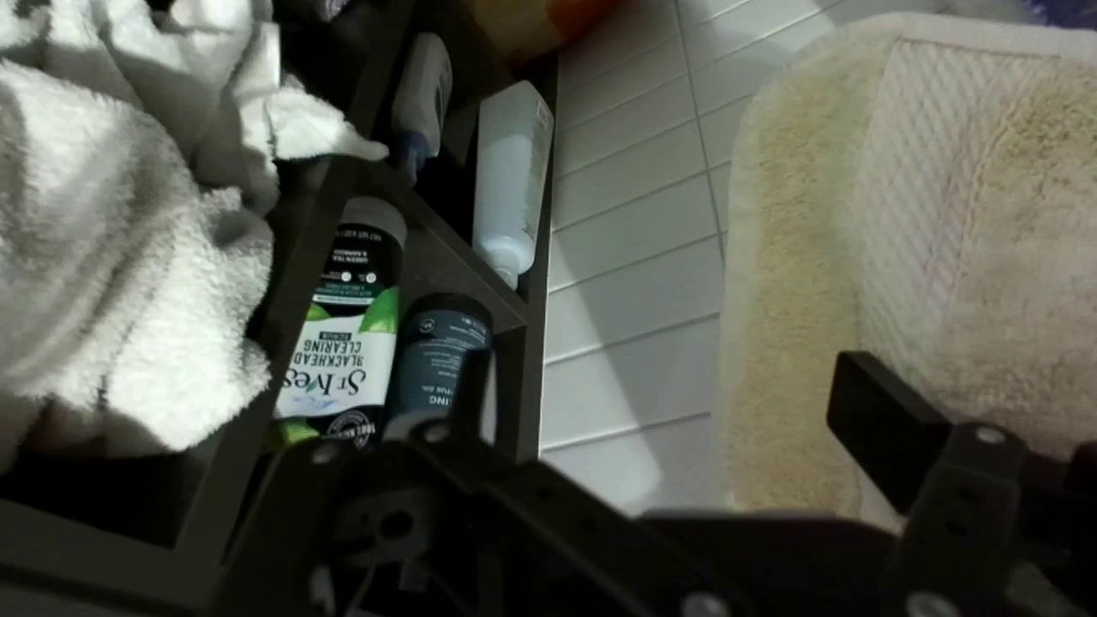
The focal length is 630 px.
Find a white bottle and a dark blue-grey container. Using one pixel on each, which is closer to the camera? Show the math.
White bottle: at (515, 171), depth ≈ 53.6 cm
Dark blue-grey container: at (442, 356), depth ≈ 42.5 cm
Compare the depths: 42.5 < 53.6
Closer: dark blue-grey container
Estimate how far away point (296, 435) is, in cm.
31.5
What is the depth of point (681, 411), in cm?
40.2
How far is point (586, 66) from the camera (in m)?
0.717
